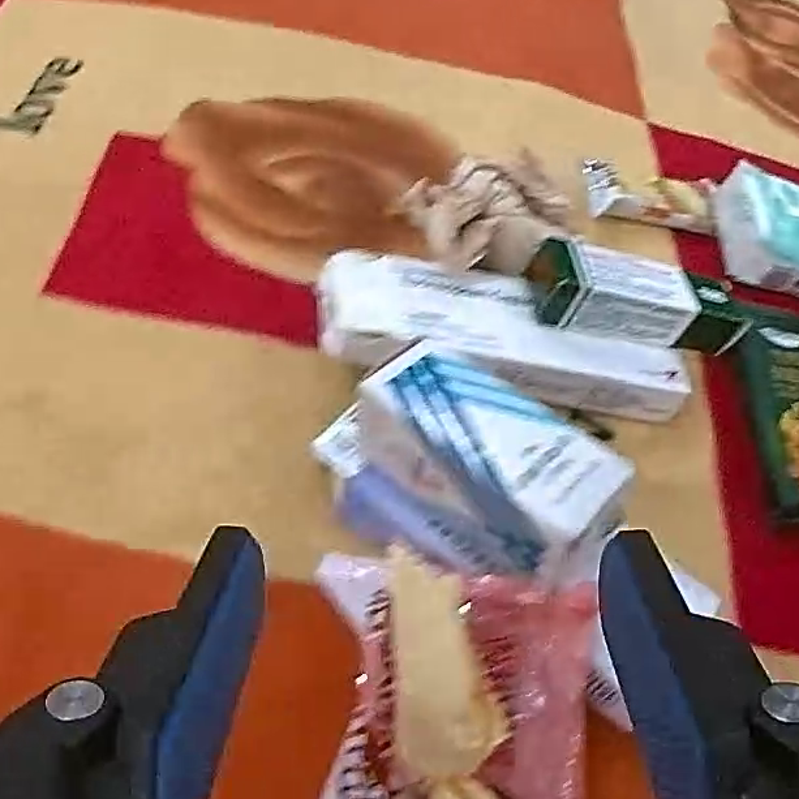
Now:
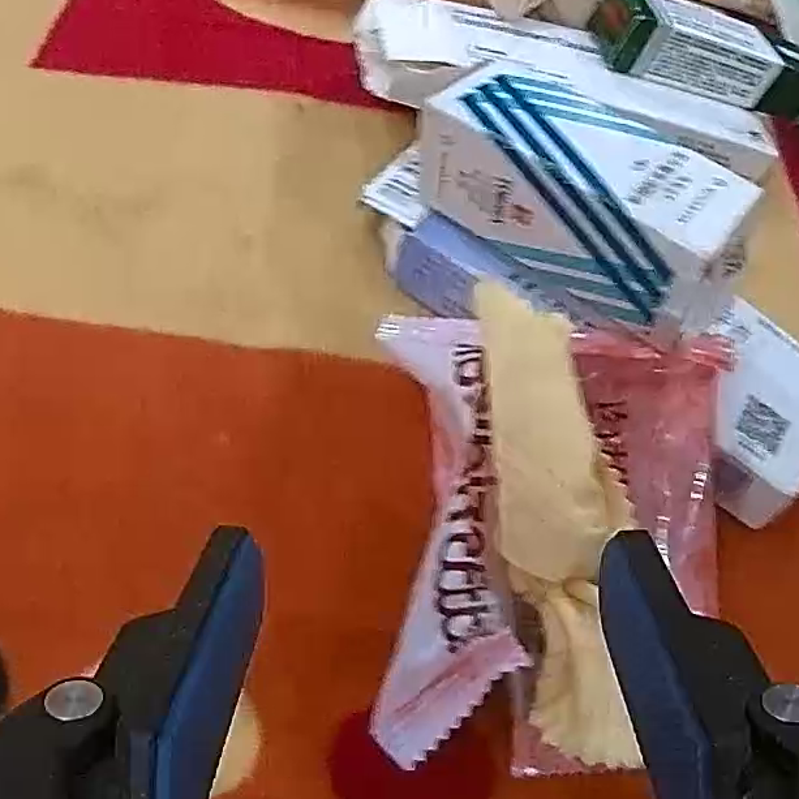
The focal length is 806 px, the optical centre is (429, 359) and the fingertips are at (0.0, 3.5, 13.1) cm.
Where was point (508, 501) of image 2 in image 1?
[403, 716]
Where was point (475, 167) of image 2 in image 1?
[399, 440]
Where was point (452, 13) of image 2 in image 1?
[403, 272]
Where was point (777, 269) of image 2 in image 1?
[682, 496]
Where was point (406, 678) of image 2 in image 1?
out of view
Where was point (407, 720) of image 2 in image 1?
out of view
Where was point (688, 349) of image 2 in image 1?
[566, 597]
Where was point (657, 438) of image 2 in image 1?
[539, 663]
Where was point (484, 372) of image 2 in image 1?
[389, 620]
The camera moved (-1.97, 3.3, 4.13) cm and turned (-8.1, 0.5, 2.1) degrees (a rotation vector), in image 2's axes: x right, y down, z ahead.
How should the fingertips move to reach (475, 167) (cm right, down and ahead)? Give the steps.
Same point in image 1: (399, 440)
Lens distortion: small
Without the rotation = (399, 440) rotated by (8.1, -0.5, -2.1) degrees = (393, 327)
Disparity in y = 327 − 167 = 160 px
Pixels from centre = 327 − 359 = -32 px
Depth = (focal length × move down − pixels from centre × move ahead) / disparity = (806 × 3.3 − (-32) × 4.13) / 160 = (2659.8 − (-132.16)) / 160 = 2791.96 / 160 = 17.4 cm
Right of the camera = (x − centre x) × depth / focal length = (475 − 429) × 17.4 / 806 = 1.0 cm
Down from the camera = (y − centre y) × depth / focal length = (167 − 359) × 17.4 / 806 = -4.1 cm
Offset = (right, down, depth) − fingertips = (1.0, -4.1, 17.4) − (0.0, 3.5, 13.1) = (1.0, -7.6, 4.3) cm
Would closing now pinch that exact spot? no
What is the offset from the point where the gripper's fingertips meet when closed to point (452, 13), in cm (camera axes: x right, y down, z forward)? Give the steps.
Same point in image 1: (403, 272)
Lens distortion: too large to triangulate
Estimated depth ≈ 20.8 cm
Right of the camera ≈ 0.6 cm
Down from the camera ≈ -9.5 cm
Offset = (right, down, depth) − fingertips = (0.6, -9.5, 20.8) − (0.0, 3.5, 13.1) = (0.6, -13.0, 7.7) cm
Would closing now pinch that exact spot? no
